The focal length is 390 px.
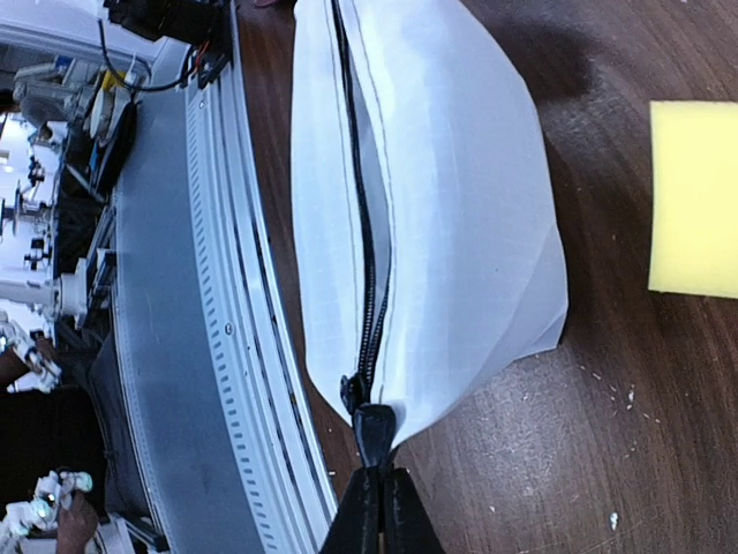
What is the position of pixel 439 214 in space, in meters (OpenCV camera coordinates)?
(0.016, -0.015, 0.094)

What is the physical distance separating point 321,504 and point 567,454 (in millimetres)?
190

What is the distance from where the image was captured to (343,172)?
115 millimetres

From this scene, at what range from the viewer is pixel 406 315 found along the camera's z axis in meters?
0.09

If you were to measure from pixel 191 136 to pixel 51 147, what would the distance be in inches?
142.64

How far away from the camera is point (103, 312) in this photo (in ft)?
2.68

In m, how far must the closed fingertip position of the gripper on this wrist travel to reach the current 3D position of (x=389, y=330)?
0.04

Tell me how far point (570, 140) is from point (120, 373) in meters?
0.80

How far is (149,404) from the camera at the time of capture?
19.95 inches

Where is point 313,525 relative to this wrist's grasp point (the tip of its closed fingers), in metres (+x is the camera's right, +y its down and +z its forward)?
(-0.050, 0.142, 0.169)

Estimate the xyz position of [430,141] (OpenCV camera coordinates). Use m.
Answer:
(0.015, -0.035, 0.098)

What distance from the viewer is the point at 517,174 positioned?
109 mm

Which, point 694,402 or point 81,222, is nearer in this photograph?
point 694,402

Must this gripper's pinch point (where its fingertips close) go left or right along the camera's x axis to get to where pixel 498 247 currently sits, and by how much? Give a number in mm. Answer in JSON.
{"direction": "right", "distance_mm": 31}

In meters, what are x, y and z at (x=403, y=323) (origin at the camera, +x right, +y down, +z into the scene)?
(0.006, 0.011, 0.090)

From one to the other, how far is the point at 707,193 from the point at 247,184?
33.0 cm

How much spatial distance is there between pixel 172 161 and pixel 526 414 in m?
0.51

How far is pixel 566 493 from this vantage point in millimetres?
150

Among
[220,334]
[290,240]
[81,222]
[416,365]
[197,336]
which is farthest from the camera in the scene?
[81,222]

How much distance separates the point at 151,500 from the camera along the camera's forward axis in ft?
1.78

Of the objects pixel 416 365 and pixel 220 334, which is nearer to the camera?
pixel 416 365

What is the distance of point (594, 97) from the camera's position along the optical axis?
0.15 m

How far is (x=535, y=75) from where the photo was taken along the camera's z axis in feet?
0.55

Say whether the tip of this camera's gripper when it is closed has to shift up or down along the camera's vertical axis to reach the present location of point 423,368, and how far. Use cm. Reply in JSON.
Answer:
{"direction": "up", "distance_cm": 3.3}

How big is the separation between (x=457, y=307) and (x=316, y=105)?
0.09 meters

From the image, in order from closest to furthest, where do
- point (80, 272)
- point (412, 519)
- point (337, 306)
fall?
point (412, 519) < point (337, 306) < point (80, 272)

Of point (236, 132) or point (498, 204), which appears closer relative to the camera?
point (498, 204)
